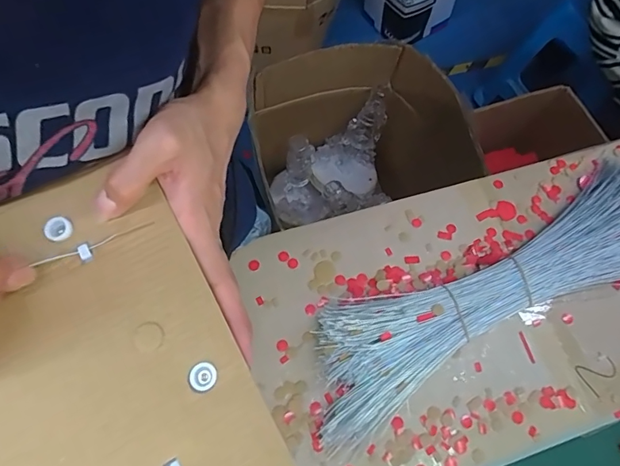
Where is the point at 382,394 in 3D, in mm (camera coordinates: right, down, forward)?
(84, 181, 524)

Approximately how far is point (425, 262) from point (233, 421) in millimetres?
423

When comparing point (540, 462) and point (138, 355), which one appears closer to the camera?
point (138, 355)

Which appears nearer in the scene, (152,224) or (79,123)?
(79,123)

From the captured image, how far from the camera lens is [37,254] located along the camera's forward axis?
24.2 centimetres

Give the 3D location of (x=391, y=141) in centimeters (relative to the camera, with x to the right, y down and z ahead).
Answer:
(23.4, -26.3, 123.9)

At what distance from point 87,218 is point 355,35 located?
174.9cm

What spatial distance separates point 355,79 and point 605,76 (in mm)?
628

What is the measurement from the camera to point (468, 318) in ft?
1.783

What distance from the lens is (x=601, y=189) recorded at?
617 mm

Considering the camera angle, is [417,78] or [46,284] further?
[417,78]

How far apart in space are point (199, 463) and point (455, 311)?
395 mm

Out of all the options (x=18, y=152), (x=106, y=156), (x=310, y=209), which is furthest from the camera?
(x=310, y=209)

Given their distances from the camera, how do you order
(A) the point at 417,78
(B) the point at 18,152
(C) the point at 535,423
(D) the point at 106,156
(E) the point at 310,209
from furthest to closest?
(E) the point at 310,209, (A) the point at 417,78, (C) the point at 535,423, (D) the point at 106,156, (B) the point at 18,152

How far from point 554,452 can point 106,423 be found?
603 millimetres

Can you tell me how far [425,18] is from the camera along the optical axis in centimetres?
165.5

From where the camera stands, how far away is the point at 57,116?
21.1 centimetres

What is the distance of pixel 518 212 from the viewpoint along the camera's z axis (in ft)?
2.023

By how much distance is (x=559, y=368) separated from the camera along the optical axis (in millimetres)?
558

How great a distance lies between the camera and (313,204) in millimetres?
1304

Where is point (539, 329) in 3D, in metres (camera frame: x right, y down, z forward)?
(0.294, 0.121, 0.572)

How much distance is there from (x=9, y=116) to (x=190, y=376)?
5.71 inches

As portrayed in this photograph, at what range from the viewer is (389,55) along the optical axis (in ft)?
3.461
